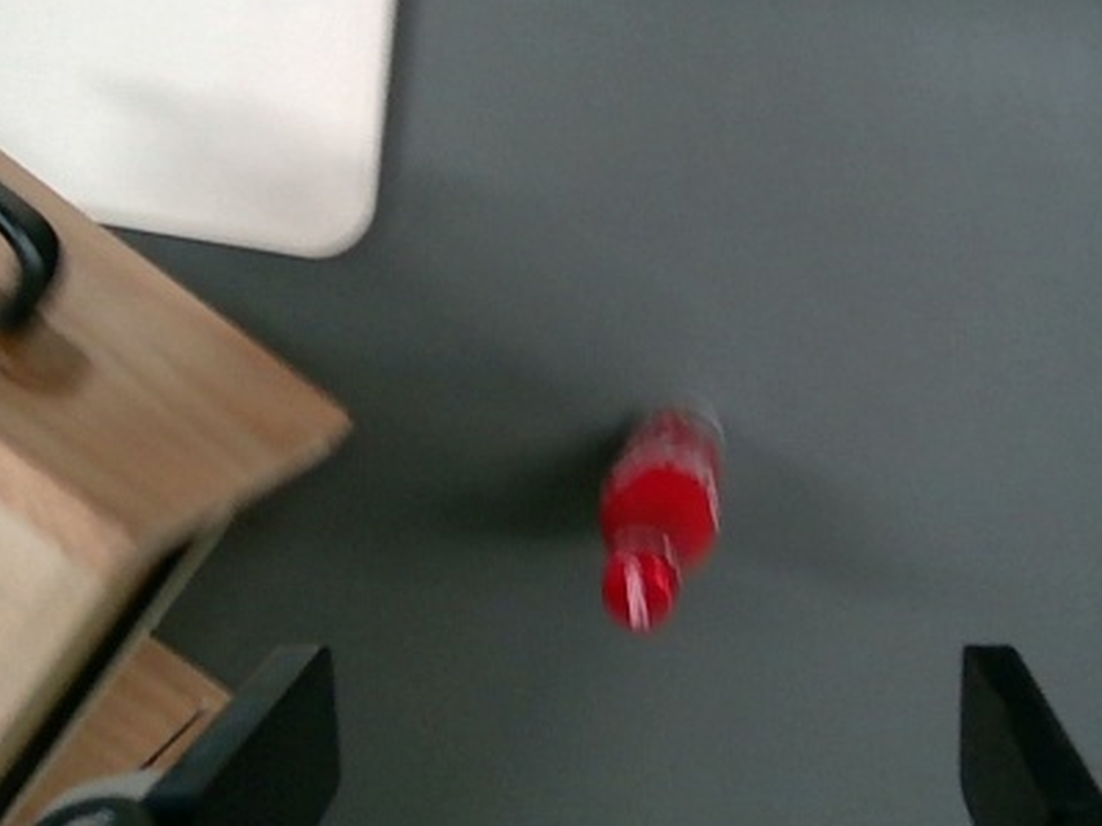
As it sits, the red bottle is 19.2 cm tall.
